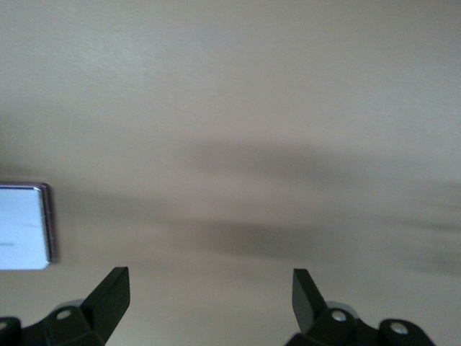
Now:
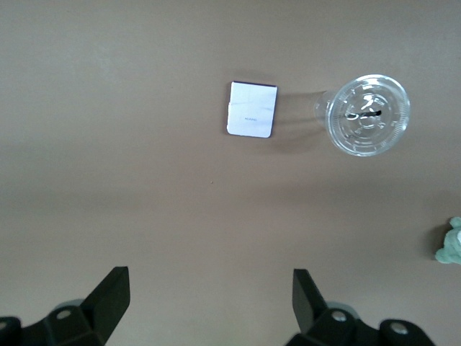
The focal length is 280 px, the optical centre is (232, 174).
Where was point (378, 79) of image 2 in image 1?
out of view
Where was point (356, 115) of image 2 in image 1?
out of view
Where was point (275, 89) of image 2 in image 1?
out of view
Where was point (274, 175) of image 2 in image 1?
[429, 303]
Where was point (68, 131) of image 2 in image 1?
[106, 183]
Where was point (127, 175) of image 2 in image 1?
[191, 271]
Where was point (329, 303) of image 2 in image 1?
on the gripper
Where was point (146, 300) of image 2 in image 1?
out of view
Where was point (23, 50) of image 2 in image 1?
[56, 27]
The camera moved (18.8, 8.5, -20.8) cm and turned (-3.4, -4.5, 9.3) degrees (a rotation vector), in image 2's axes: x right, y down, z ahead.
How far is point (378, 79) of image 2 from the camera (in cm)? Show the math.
Match in image 1: out of view, so can't triangulate
Estimated depth ≈ 32.6 cm
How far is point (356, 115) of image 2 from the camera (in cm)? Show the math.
Match in image 1: out of view, so can't triangulate
Estimated depth ≈ 33.7 cm
